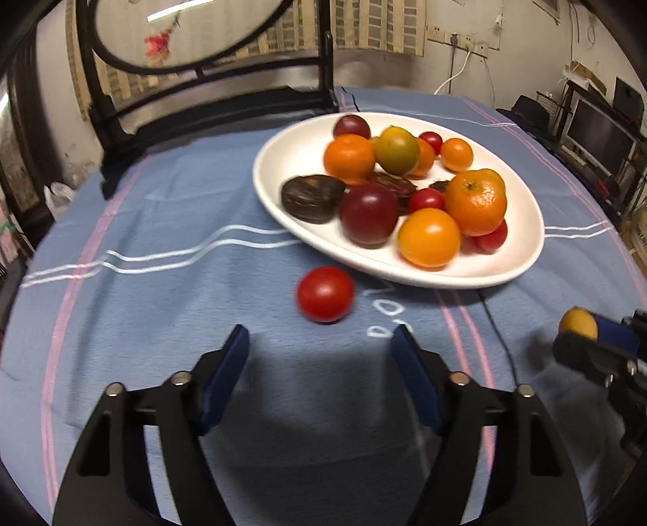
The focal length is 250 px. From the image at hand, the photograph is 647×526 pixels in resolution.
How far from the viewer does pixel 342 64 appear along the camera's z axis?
2.454ft

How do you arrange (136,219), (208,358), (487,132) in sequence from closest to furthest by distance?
(208,358) → (136,219) → (487,132)

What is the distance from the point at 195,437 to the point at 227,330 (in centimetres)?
8.5

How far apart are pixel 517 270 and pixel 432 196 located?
73 mm

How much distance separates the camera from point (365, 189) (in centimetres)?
14.2

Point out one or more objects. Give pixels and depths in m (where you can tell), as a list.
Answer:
- blue striped tablecloth (170,227): 0.194 m
- yellow ball (578,323)

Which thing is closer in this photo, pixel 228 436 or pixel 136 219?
pixel 228 436

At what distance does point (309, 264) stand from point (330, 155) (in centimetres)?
9.3

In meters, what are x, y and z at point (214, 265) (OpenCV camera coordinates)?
(-0.071, -0.001, 0.157)

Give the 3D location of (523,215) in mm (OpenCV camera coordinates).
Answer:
(181, -45, 162)

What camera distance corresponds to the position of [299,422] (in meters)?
0.103

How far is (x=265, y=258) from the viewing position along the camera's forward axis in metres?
0.164

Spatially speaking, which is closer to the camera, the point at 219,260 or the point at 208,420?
the point at 208,420

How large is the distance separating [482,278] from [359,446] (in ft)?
0.339

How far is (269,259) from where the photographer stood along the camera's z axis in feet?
0.535

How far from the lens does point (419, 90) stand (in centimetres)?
82.8

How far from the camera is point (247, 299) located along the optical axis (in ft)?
0.473

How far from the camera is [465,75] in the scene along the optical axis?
73.1 cm
